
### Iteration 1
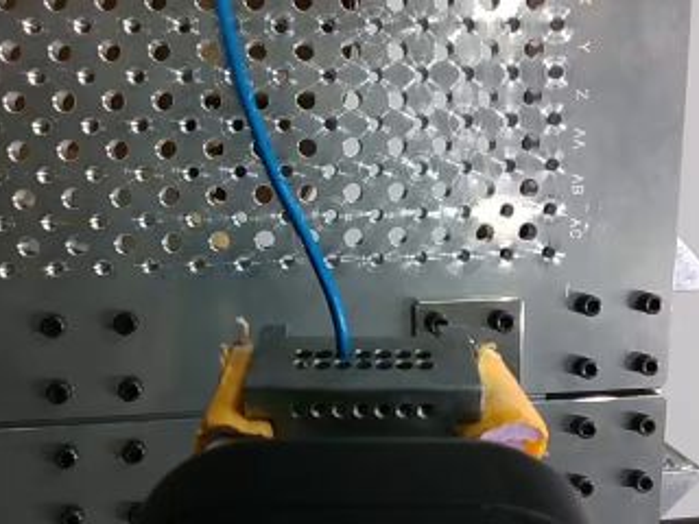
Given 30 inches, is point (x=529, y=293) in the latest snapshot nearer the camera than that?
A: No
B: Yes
B


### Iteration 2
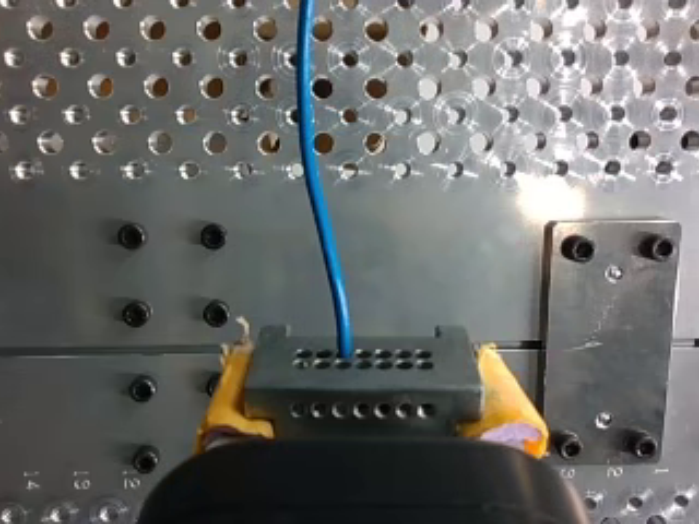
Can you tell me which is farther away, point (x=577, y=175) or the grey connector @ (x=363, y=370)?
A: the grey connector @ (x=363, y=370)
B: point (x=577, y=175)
B


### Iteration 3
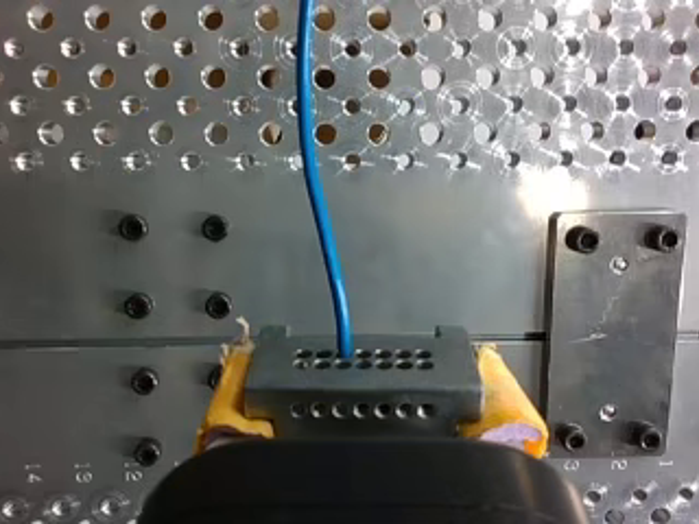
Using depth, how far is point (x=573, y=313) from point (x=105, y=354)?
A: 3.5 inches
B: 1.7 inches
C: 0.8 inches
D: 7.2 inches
D

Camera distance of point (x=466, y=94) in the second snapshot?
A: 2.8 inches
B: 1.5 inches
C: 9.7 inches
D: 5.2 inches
C

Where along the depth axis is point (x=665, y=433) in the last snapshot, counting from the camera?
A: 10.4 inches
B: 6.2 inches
A


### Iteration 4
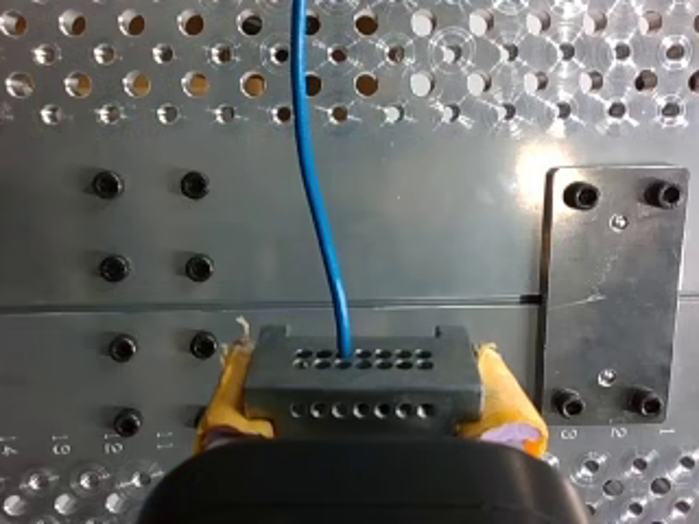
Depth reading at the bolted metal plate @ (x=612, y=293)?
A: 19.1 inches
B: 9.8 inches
B

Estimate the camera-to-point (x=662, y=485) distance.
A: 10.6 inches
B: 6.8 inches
A

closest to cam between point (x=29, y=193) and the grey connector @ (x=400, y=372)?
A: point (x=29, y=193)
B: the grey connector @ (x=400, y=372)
B

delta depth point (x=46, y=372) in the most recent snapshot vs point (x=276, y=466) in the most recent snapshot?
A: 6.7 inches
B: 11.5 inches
A

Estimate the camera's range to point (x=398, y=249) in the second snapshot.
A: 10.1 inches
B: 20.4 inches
A

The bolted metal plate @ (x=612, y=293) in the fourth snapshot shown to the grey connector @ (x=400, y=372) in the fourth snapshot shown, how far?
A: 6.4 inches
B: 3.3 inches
A

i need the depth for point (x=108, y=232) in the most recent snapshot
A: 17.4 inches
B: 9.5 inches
B

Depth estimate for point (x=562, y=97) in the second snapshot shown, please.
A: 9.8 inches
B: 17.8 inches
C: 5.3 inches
A

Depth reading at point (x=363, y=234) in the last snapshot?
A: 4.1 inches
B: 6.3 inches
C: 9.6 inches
C

